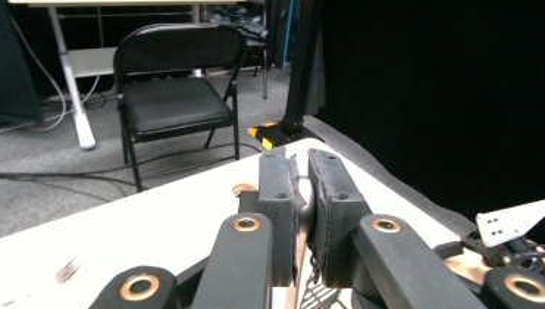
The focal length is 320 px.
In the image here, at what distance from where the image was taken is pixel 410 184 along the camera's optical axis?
1.42 metres

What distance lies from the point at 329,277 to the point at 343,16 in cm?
161.4

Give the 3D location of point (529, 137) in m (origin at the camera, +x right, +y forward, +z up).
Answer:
(0.804, 0.991, 0.053)

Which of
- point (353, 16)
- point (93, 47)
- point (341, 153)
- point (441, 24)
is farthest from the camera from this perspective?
point (93, 47)

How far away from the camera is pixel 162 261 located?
43.9 centimetres

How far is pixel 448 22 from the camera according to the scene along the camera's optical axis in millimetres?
1097

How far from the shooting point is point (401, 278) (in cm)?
5.5

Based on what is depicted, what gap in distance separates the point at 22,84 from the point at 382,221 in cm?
199.8

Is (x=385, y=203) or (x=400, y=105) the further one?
(x=400, y=105)

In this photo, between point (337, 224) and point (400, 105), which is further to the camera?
point (400, 105)

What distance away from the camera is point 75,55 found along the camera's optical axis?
1779 millimetres

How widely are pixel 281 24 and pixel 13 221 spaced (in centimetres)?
203.6

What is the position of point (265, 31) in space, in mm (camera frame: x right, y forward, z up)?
(-50, 2230, 852)

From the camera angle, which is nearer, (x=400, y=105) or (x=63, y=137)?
(x=400, y=105)

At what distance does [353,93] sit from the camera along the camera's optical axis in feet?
5.23

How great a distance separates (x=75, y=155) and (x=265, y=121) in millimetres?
1100

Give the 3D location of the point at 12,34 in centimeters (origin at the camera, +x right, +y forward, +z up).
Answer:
(-118.3, 145.0, 54.5)

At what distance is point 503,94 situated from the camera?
3.344ft

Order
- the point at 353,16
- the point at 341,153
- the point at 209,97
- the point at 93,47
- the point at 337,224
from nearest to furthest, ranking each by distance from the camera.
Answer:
1. the point at 337,224
2. the point at 209,97
3. the point at 353,16
4. the point at 341,153
5. the point at 93,47

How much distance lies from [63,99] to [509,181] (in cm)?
227.5

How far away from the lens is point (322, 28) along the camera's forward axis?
1.65m

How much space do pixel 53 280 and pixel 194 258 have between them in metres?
0.17

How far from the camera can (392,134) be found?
144.0cm
